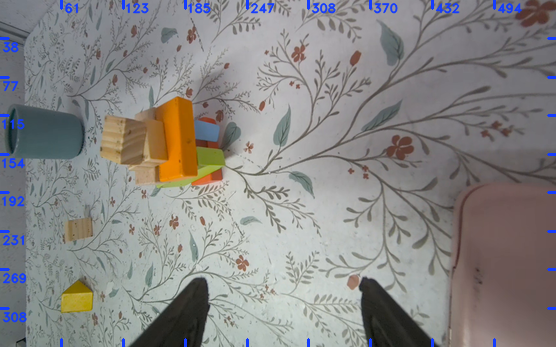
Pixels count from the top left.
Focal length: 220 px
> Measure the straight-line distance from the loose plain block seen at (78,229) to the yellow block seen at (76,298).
4.0in.
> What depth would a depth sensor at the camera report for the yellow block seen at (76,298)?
14.2in.
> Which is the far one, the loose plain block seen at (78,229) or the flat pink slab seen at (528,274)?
The loose plain block.
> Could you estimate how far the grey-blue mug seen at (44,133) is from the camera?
13.4in.
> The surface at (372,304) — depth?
3.2in.
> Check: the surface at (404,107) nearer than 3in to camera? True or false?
False.
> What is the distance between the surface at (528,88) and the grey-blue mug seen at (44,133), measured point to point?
21.2in.
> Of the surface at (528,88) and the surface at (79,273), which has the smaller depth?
The surface at (528,88).
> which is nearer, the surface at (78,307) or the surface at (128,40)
The surface at (128,40).
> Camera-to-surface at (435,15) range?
5.1in.
